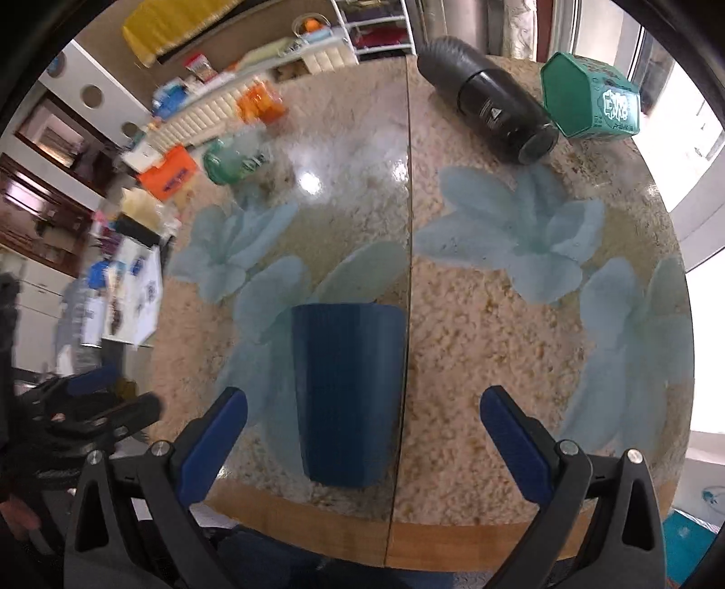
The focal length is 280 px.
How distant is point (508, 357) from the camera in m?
0.187

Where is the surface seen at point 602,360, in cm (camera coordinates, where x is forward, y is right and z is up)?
(16.2, 19.3, -4.2)

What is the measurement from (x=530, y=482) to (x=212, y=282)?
0.318 meters

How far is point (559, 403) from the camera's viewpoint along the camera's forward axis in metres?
0.167

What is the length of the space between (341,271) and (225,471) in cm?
23.3

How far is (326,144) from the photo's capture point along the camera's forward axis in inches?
11.10

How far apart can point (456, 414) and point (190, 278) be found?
1.046 ft

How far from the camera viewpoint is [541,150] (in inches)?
7.32

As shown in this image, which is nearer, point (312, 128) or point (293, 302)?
point (293, 302)

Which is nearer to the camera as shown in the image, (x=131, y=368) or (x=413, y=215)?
(x=413, y=215)

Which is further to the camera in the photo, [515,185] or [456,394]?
[515,185]

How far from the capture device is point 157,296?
2.168 ft

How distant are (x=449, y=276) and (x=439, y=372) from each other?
2.96 inches

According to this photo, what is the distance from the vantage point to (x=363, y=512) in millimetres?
184

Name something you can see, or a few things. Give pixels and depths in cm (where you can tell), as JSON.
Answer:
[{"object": "blue cup", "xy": [346, 389], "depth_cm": 15.1}, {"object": "green hexagonal box", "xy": [589, 97]}, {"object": "round speckled stone worktop", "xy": [476, 326], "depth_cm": 19.8}, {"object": "black cylinder", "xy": [487, 102], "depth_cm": 17.9}]

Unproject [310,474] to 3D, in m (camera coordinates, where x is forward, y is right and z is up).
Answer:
(0.153, -0.035, -0.106)

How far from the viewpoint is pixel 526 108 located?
0.530 feet

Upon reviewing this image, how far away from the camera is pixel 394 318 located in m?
0.160
